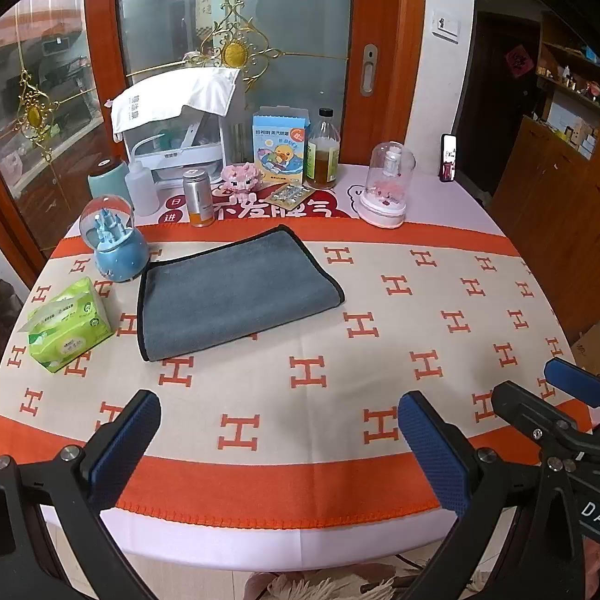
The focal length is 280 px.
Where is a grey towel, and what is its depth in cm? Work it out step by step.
Position in the image: (232, 293)
Edge pixels: (137, 317), (320, 265)
Size in pixels = sqrt((320 - 137)^2 + (317 - 265)^2) = 190 px
Actual size ≈ 29.8 cm
Distance = focal length * actual size / size in pixels = 280 * 29.8 / 190 = 43.9 cm
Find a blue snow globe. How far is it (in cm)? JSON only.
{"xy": [114, 245], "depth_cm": 40.7}
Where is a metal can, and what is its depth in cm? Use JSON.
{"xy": [198, 199], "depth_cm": 49.9}
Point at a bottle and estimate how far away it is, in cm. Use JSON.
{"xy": [323, 150], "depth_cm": 55.5}
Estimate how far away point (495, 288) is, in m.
0.45
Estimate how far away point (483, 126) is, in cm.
187.1
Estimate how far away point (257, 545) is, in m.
0.23
